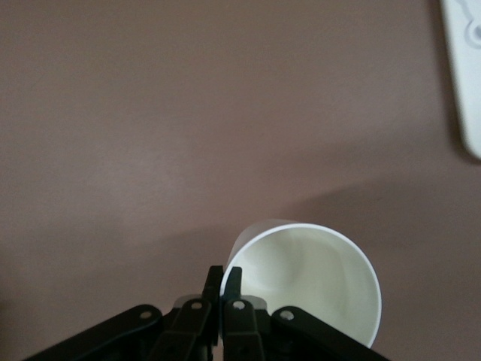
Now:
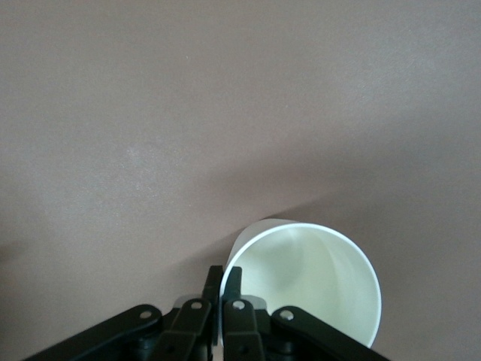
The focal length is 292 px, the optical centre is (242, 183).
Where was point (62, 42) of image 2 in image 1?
[44, 183]
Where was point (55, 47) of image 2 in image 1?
[40, 186]
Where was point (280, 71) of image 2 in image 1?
[179, 222]
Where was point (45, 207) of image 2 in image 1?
[24, 283]
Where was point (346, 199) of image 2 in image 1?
hidden
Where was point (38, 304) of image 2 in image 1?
[12, 341]
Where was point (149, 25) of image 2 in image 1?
[99, 180]
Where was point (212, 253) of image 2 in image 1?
hidden
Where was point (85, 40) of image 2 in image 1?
[58, 184]
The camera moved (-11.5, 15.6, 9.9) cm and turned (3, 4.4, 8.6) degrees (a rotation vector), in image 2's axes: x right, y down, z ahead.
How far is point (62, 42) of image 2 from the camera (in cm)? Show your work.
Same point in image 1: (44, 183)
Lens distortion: small
Without the rotation = (44, 183) rotated by (-3, -4.4, -8.6) degrees = (12, 232)
Disparity in y = 232 - 42 = 190 px
Pixels from centre = 232 - 183 = 49 px
Depth = (focal length * move down - pixels from centre * move ahead) / disparity = (292 * 15.6 - 49 * 9.9) / 190 = (4555.2 - 485.1) / 190 = 4070.1 / 190 = 21.4 cm
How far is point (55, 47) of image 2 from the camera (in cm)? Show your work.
Same point in image 1: (40, 186)
Lens distortion: small
Without the rotation = (40, 186) rotated by (-3, -4.4, -8.6) degrees = (8, 236)
Disparity in y = 236 - 47 = 189 px
Pixels from centre = 236 - 183 = 53 px
Depth = (focal length * move down - pixels from centre * move ahead) / disparity = (292 * 15.6 - 53 * 9.9) / 189 = (4555.2 - 524.7) / 189 = 4030.5 / 189 = 21.3 cm
